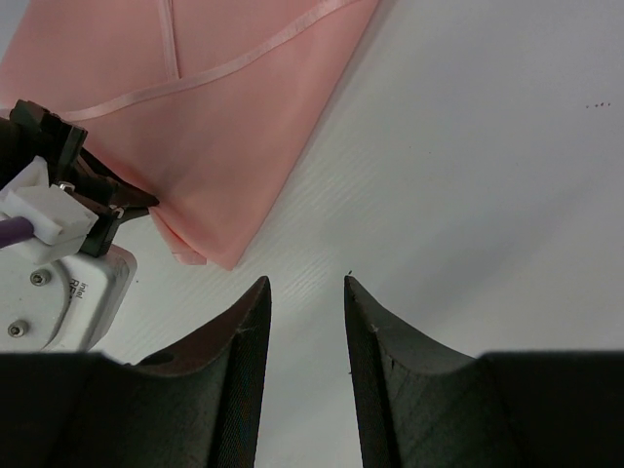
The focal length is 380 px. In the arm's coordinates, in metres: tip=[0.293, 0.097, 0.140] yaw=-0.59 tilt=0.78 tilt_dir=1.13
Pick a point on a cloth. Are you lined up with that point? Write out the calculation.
Cloth: pixel (198, 97)
Spot straight below the gripper: (333, 245)
Gap right in the image ~ -0.098 m
Gap up in the image ~ 0.109 m
Image right, in the arm's axes = (cos(yaw), sin(yaw)) = (cos(-0.59), sin(-0.59)) = (0.831, -0.556)
Image up, in the arm's axes = (-sin(yaw), cos(yaw)) = (0.556, 0.831)
Move = gap right * image right + gap up * image up = -0.098 * (0.831, -0.556) + 0.109 * (0.556, 0.831) = (-0.021, 0.145) m
Goal = tip + move = (0.293, 0.097) + (-0.021, 0.145) = (0.272, 0.242) m
Length of the move = sqrt((-0.021)**2 + 0.145**2) = 0.147 m
Lined up (within 0.02 m)? 0.147 >= 0.02, so no
